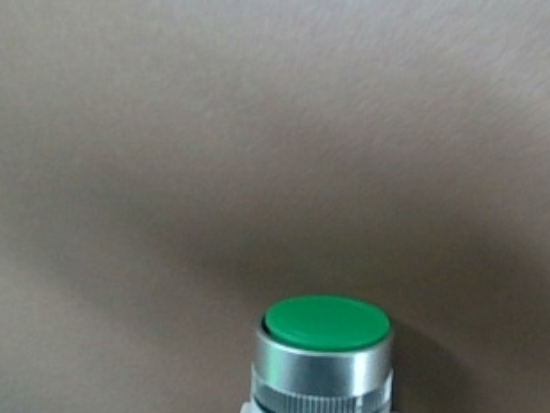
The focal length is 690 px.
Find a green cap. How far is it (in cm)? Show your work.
Location: (326, 324)
Opposite edges: (266, 323), (390, 323)
Apparent size = 390 - 266 = 124 px
Physical size ≈ 2.3 cm
Distance from the camera = focal length · physical size / apparent size = 690 · 2.3 / 124 = 12.8 cm
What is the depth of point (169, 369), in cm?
15.6
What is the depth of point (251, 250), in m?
0.146
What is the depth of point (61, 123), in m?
0.137
